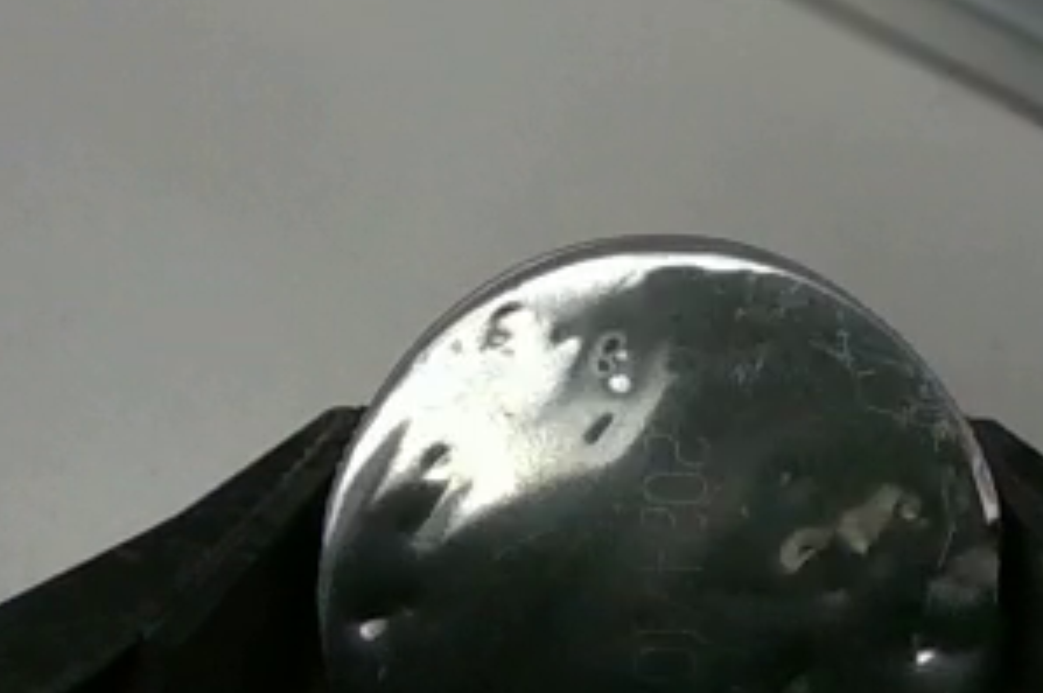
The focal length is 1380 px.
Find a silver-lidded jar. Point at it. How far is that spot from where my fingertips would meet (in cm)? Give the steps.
Where the fingertips would meet: at (656, 440), depth ≈ 14.9 cm
Silver-lidded jar: at (663, 617), depth ≈ 10.9 cm
Ahead = object depth - fingertip depth = 10.9 - 14.9 = -4.0 cm
Right of the fingertips ≈ 0.0 cm
Down from the fingertips ≈ 0.9 cm
Straight-line distance = sqrt(ahead^2 + right^2 + down^2) = sqrt((-4.0)^2 + 0.0^2 + 0.9^2) = 4.1 cm
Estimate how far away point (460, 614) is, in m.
0.109
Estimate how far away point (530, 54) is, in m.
0.516
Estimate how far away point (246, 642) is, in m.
0.102
